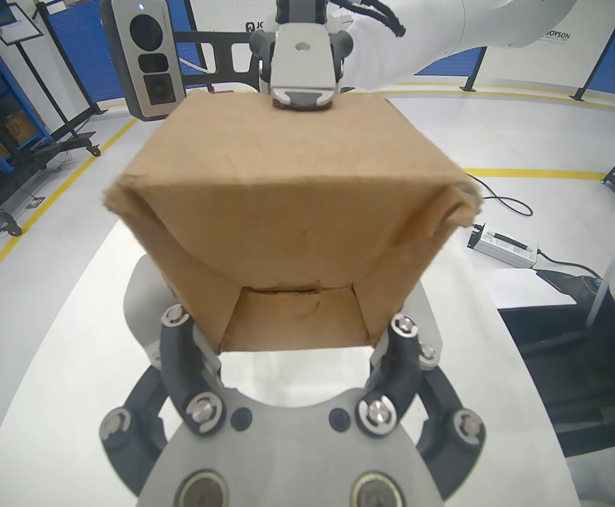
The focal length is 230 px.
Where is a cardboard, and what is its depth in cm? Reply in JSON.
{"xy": [291, 229], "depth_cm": 5.5}
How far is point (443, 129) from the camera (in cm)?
187.4
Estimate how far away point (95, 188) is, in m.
1.576
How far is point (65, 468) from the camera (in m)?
0.191
